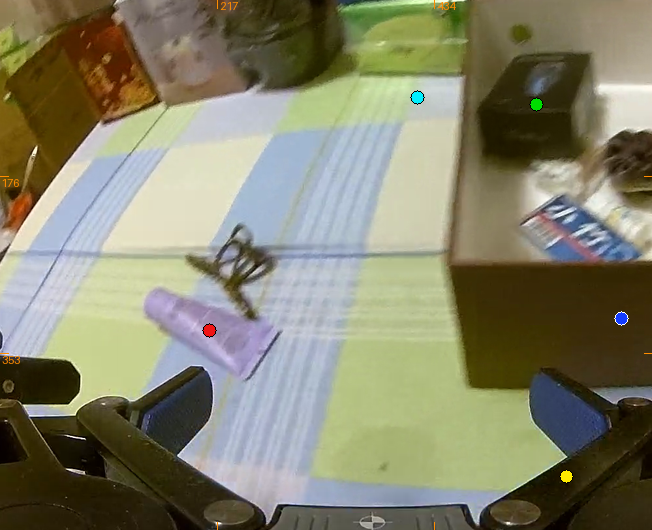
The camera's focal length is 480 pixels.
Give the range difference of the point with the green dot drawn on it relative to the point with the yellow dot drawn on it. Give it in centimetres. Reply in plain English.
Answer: Taking the point with the yellow dot drawn on it as the reference, the point with the green dot drawn on it is farther away by 27.2 cm.
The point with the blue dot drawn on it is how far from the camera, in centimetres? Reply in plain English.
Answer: Measured from the camera, the point with the blue dot drawn on it is 18.8 cm away.
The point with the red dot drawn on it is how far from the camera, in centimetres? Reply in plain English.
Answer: From the lens, the point with the red dot drawn on it is about 34.4 cm away.
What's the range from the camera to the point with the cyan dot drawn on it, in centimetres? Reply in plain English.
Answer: Seen from the camera, the point with the cyan dot drawn on it lies at a depth of 49.2 cm.
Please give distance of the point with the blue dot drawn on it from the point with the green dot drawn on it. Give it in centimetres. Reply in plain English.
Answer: The segment joining the point with the blue dot drawn on it and the point with the green dot drawn on it has a length of 20.9 cm.
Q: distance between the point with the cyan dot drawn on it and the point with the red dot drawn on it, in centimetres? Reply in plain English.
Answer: From the point with the cyan dot drawn on it to the point with the red dot drawn on it it is 32.4 cm.
